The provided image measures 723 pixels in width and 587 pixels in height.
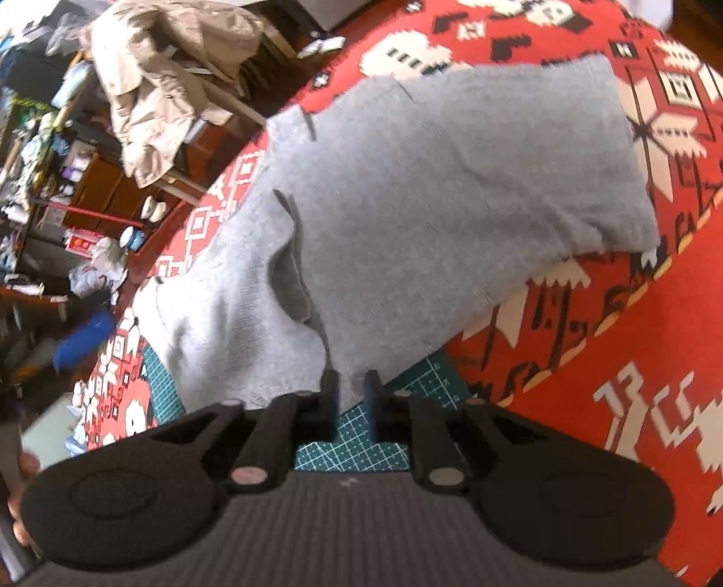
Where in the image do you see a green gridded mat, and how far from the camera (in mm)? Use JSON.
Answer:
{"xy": [352, 446], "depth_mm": 182}

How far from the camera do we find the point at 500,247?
161 mm

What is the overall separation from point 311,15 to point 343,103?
130.9 cm

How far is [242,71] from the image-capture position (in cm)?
120.1

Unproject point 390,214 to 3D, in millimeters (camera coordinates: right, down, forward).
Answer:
(25, -51, 200)

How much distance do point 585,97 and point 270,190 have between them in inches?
9.53

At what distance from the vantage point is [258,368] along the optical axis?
0.231 metres

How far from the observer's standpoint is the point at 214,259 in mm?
280

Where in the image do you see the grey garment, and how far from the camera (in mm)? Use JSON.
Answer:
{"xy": [429, 194], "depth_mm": 189}

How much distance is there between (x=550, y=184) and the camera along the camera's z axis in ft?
0.495

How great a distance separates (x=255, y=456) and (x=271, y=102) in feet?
4.822

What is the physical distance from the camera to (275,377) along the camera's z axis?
22.1 centimetres

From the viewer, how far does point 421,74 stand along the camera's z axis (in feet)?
0.714

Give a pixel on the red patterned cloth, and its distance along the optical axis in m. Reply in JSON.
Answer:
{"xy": [611, 342], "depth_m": 0.125}

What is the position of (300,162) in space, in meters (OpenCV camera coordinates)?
(-0.039, -0.106, 0.245)

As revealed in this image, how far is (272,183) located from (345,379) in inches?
6.53

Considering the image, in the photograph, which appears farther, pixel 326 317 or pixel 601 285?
pixel 326 317

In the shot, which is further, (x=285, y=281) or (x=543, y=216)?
(x=285, y=281)

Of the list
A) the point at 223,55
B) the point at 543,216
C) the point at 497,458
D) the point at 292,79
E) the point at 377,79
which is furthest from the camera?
the point at 292,79

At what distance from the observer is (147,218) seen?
1550mm
